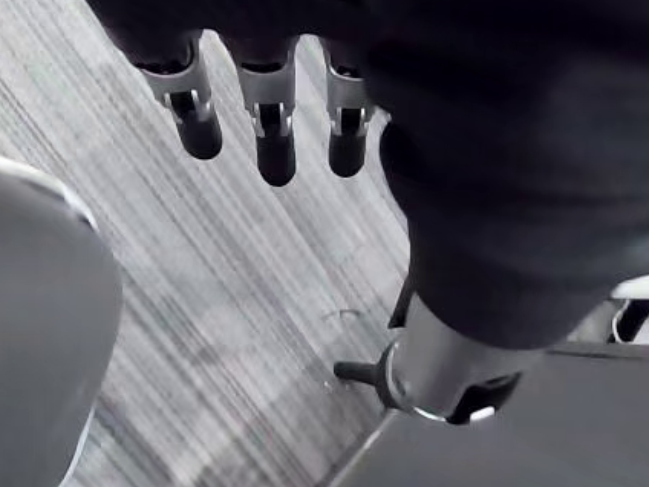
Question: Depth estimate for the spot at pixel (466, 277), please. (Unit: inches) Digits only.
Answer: 3.9

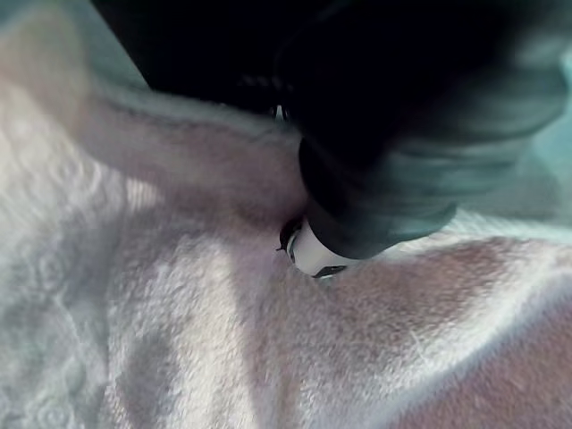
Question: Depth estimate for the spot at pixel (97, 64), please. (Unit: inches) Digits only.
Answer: 3.5

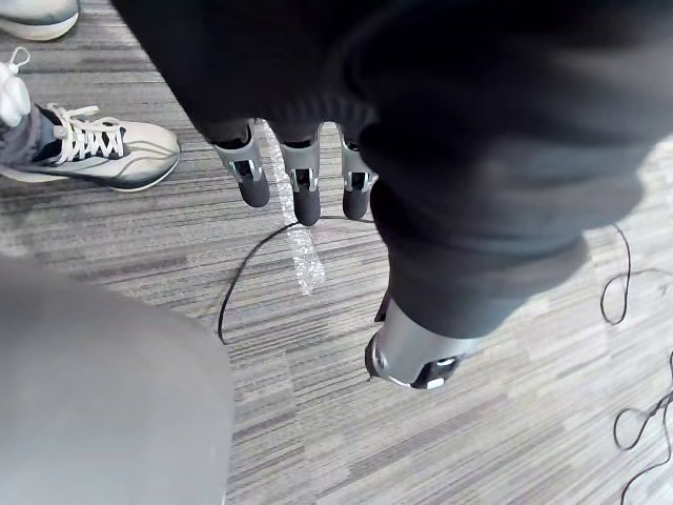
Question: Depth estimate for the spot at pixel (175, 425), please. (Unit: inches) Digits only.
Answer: 6.6

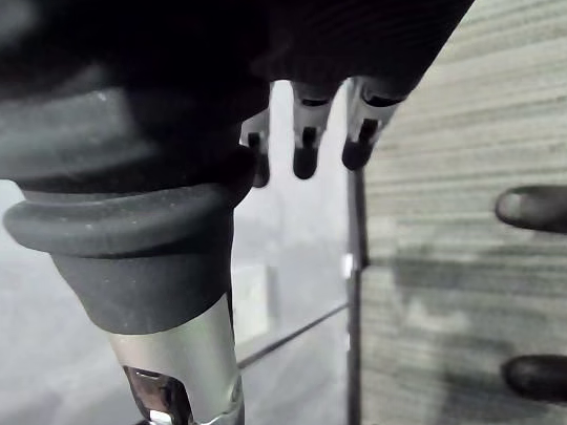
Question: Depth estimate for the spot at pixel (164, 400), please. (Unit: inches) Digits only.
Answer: 3.1

